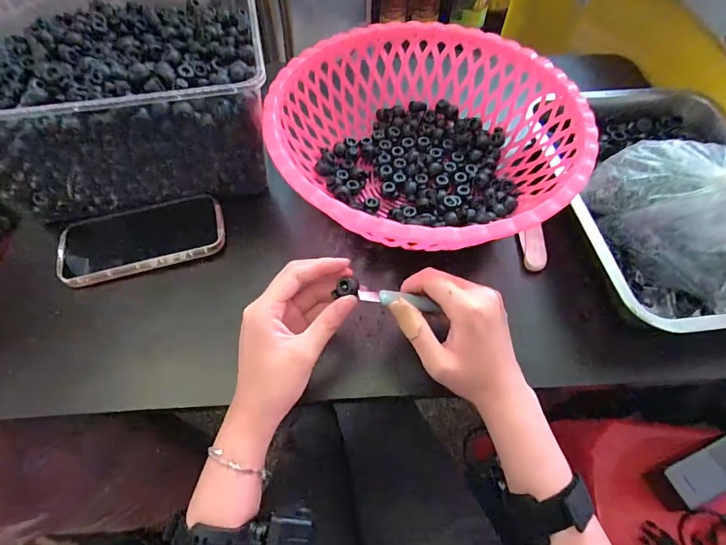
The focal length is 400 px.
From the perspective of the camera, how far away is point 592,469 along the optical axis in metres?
0.623

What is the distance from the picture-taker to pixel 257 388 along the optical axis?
29.0cm

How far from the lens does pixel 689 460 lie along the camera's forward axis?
0.542m

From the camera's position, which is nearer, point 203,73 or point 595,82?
point 203,73

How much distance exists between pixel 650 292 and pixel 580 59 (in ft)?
1.572

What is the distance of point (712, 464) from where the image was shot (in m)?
0.531

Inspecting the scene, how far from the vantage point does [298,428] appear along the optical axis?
76.8 cm

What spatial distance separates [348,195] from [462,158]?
0.142 m

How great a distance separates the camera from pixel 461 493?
42.3 centimetres

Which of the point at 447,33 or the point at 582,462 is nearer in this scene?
the point at 447,33

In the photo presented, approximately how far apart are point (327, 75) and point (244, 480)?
0.410 meters

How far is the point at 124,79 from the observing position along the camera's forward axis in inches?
13.55

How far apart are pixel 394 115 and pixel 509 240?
207mm

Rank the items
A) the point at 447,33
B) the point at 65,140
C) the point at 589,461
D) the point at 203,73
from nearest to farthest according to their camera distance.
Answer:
the point at 65,140
the point at 203,73
the point at 447,33
the point at 589,461

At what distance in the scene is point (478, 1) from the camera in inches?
67.22

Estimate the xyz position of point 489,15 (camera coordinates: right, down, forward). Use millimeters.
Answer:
(559, -1138, 1788)

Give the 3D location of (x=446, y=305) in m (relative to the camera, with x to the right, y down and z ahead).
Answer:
(0.062, 0.025, 0.299)

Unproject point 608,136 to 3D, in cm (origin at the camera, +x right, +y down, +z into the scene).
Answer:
(29.9, -16.5, 49.1)

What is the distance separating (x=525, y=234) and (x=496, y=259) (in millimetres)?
42

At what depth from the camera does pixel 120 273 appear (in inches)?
15.54

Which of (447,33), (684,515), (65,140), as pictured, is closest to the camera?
(65,140)

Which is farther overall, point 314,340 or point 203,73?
point 203,73

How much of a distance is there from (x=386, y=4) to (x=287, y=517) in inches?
79.38
